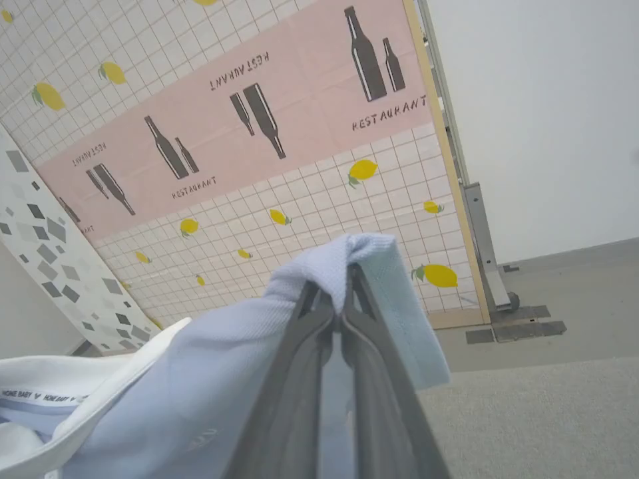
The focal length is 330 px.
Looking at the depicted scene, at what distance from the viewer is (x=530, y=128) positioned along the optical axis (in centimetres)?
80.3

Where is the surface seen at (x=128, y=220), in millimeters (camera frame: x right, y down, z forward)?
(-633, -63, 1095)

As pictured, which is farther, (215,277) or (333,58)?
(215,277)

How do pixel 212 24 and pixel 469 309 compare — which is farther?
pixel 469 309

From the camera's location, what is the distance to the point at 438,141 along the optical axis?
0.716 meters

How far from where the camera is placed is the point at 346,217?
874 millimetres

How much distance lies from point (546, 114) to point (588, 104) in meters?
0.088

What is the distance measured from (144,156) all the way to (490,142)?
959 millimetres

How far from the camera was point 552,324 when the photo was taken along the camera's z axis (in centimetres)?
83.3

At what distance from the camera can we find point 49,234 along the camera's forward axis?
4.082ft

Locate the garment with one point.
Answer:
(218,386)

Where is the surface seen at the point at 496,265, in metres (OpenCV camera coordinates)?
(0.547, 0.081, 0.992)

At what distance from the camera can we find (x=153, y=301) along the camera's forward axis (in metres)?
1.285

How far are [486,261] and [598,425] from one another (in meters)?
0.705

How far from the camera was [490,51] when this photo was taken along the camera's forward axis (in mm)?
747

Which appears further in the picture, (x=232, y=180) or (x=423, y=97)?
(x=232, y=180)

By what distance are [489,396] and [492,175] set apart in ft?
2.166

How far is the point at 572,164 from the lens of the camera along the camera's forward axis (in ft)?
2.674
